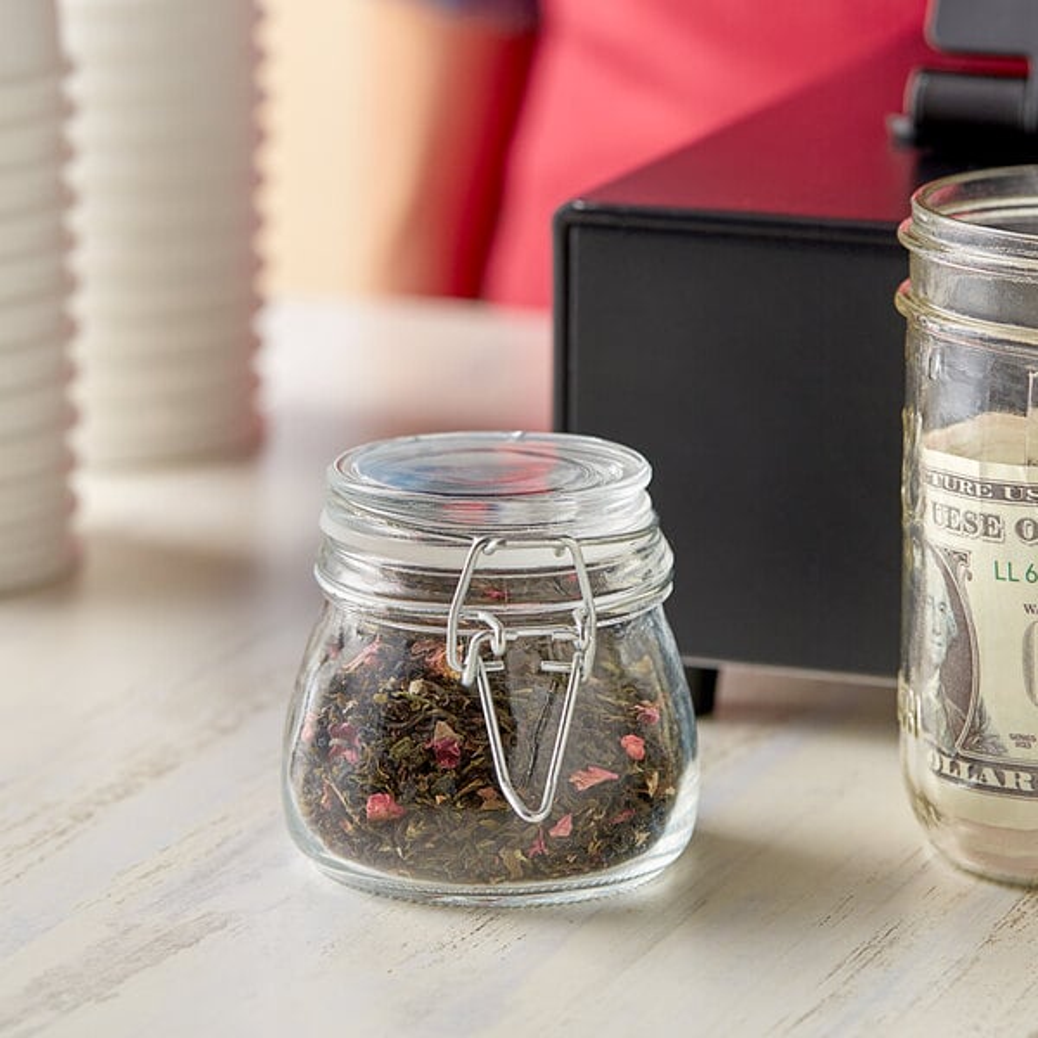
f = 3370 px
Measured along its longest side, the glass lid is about 6.2 centimetres.
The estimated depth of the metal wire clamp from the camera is 64.0 centimetres.
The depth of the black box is 73.0 centimetres.
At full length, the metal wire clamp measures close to 5.3 centimetres.
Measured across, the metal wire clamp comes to 2.8 centimetres.
